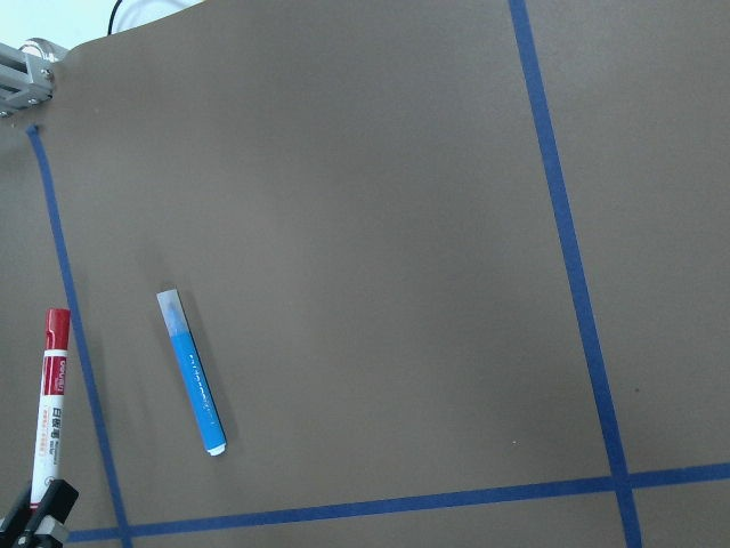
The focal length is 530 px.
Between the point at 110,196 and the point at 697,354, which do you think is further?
the point at 110,196

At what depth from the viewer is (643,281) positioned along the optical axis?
13.04 inches

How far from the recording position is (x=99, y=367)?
17.56 inches

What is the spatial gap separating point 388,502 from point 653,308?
22.5cm

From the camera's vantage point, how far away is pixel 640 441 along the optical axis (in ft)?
1.100

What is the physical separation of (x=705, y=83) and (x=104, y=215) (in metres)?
0.446

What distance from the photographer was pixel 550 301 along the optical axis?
34.7 centimetres

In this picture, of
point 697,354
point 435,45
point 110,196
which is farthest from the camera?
point 110,196

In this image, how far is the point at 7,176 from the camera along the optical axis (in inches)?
18.29

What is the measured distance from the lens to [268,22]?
0.392 m

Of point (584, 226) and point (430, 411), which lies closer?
point (584, 226)

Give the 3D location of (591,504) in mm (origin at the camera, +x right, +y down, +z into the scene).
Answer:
(149, 152, 345)

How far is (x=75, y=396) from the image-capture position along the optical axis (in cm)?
45.4

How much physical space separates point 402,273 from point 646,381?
171 mm

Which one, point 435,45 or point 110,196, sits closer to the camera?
point 435,45

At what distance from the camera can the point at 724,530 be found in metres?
0.324

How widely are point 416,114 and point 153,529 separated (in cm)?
39.4

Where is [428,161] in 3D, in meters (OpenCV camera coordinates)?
(0.044, -0.077, 0.365)

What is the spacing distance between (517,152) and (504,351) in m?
0.133

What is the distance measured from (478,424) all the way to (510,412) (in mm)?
23

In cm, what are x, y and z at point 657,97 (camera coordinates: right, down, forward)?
(18.1, -10.8, 32.5)

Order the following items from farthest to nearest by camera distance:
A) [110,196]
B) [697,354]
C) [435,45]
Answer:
[110,196] > [435,45] > [697,354]

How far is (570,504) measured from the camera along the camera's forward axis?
1.143ft
